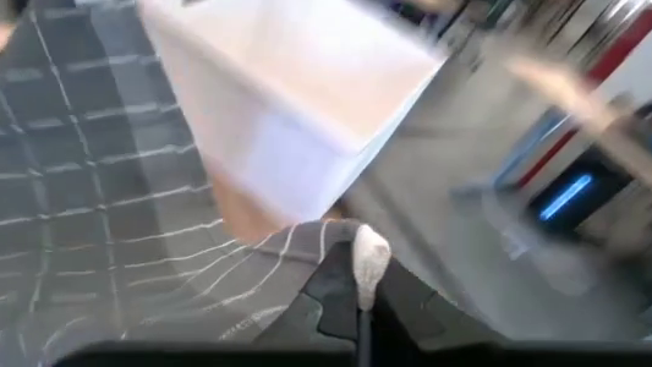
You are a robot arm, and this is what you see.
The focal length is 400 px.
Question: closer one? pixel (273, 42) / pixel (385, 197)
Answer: pixel (273, 42)

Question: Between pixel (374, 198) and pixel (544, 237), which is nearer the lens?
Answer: pixel (374, 198)

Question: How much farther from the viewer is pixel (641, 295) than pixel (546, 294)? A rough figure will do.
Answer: about 0.4m

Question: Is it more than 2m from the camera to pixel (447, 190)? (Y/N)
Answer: Y

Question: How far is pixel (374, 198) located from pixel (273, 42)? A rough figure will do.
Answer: about 1.7m

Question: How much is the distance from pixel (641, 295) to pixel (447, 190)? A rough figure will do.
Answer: about 1.6m

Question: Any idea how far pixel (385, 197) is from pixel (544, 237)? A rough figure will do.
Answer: about 1.3m

